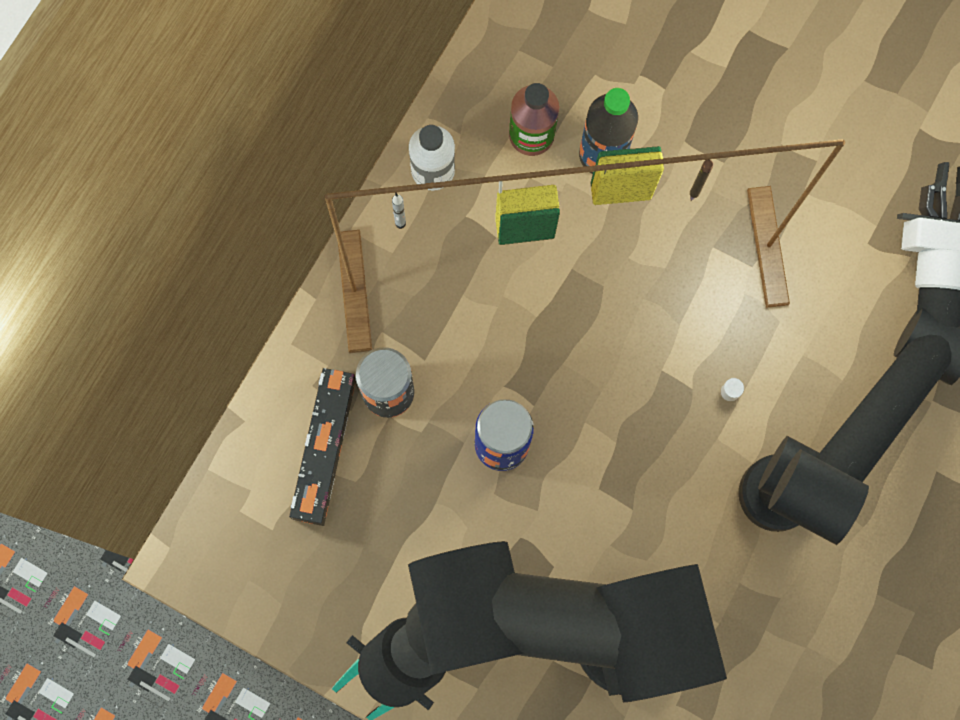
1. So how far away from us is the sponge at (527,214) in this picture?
1.57 m
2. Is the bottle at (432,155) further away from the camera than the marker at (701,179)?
yes
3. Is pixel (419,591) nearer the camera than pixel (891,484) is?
yes
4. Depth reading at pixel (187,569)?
1.83 m
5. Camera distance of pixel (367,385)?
1.76 m
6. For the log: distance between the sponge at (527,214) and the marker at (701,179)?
0.19 m
